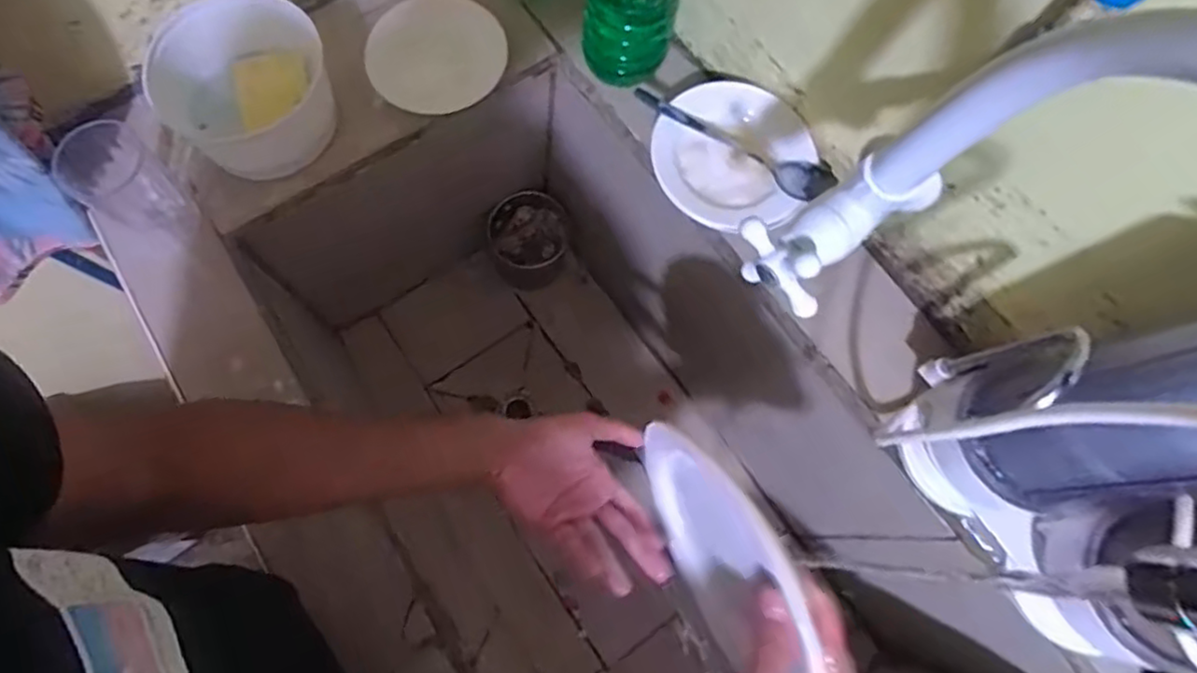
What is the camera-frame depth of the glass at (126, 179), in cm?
62.3
